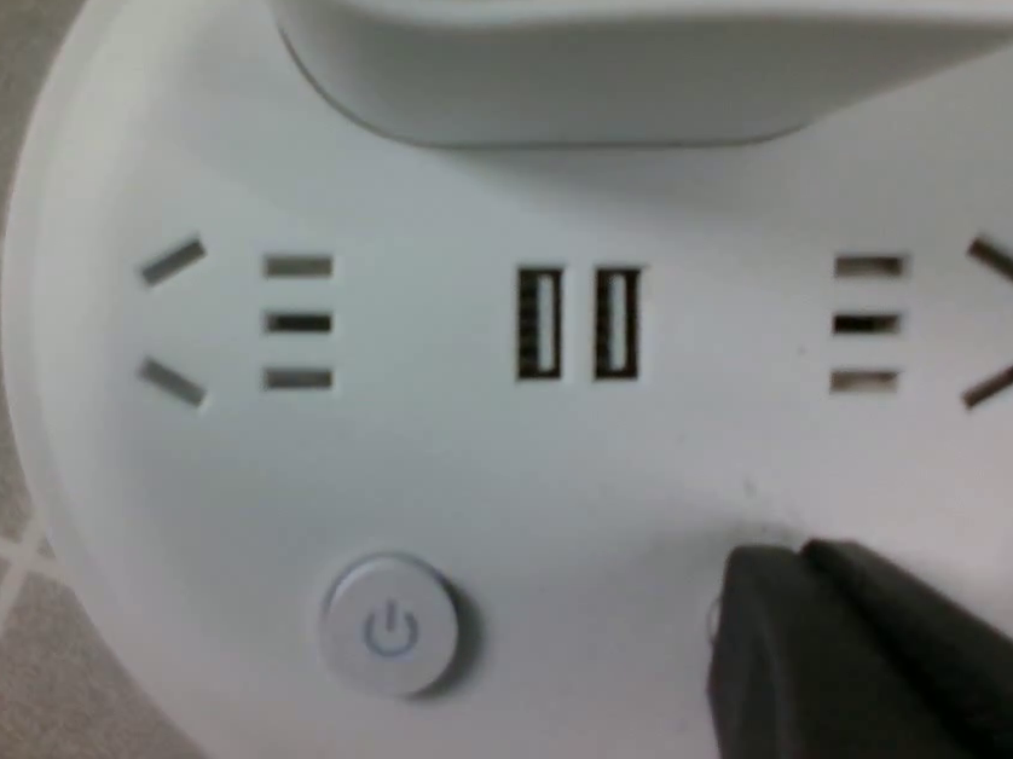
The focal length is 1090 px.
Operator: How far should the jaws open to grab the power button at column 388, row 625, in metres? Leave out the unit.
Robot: 0.015
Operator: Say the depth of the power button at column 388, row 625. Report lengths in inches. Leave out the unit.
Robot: 4.8
